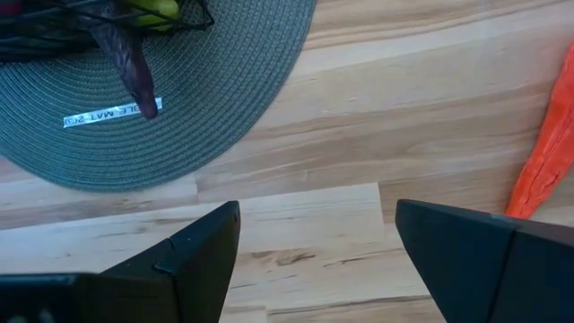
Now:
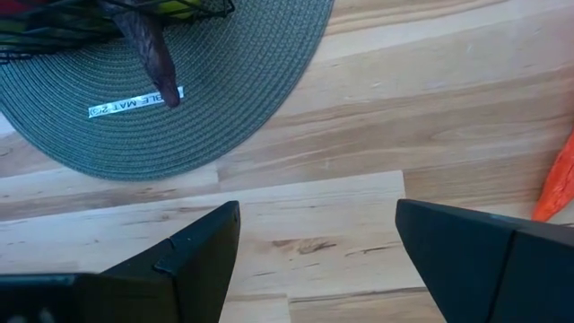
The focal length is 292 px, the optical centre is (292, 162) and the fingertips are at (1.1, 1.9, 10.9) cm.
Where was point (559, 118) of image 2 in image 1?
[524, 133]
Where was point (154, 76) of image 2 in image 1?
[131, 88]
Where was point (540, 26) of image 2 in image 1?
[504, 46]
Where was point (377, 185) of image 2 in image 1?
[354, 197]
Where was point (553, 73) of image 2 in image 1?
[517, 90]
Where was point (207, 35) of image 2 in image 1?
[187, 47]
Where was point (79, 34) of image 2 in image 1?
[54, 44]
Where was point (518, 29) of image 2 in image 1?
[485, 48]
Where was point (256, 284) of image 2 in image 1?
[236, 296]
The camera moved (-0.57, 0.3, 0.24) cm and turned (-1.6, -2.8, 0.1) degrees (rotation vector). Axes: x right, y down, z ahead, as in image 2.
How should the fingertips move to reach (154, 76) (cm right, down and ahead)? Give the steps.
Match in image 1: (131, 88)
Lens distortion: small
Corrected for the turn = (131, 88) rotated by (1.6, 2.8, -0.1) degrees = (148, 82)
Disparity in x = 148 - 154 = -6 px, too small to triangulate
Depth ~ 19.3 cm
Right of the camera = (x - centre x) * depth / focal length = (154 - 292) * 19.3 / 292 = -9.1 cm
Down from the camera = (y - centre y) * depth / focal length = (76 - 162) * 19.3 / 292 = -5.7 cm
From the fingertips = (right, down, depth) - fingertips = (-9.1, -5.7, 19.3) - (1.1, 1.9, 10.9) = (-10.2, -7.6, 8.4) cm
Between the fingers? no
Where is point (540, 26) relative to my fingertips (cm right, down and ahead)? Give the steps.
Match in image 1: (504, 46)
Lens distortion: small
Corrected for the turn = (504, 46) rotated by (1.6, 2.8, -0.1) degrees = (529, 31)
Disparity in x = 529 - 540 = -11 px
Pixels from centre = 529 - 292 = 237 px
Depth = (focal length * move right - pixels from centre * move ahead) / disparity = (292 * (-0.57) - 237 * 0.24) / (-11) = (-166.44 - 56.88) / (-11) = -223.32 / (-11) = 20.3 cm
Right of the camera ~ 17.4 cm
Down from the camera ~ -9.6 cm
From the fingertips = (right, down, depth) - fingertips = (17.4, -9.6, 20.3) - (1.1, 1.9, 10.9) = (16.3, -11.5, 9.4) cm
Between the fingers? no
